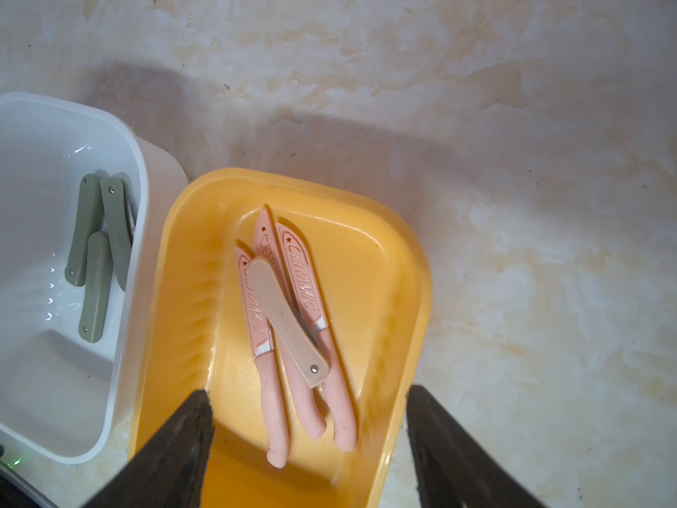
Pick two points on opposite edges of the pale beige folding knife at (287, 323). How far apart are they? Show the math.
Physical span ≈ 10.8 cm
Opposite edges: (251, 261), (322, 381)
Span in pixels = √((322 - 251)² + (381 - 261)²) = 139 px
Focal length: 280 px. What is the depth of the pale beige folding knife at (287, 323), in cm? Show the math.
Depth = focal length · physical span / span in pixels = 280 · 10.8 / 139 = 21.8 cm
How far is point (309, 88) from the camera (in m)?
0.221
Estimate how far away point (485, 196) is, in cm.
19.7
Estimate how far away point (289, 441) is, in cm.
24.3
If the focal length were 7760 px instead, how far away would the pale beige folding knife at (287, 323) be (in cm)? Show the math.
Depth = focal length · physical span / span in pixels = 7760 · 10.8 / 139 = 602.9 cm
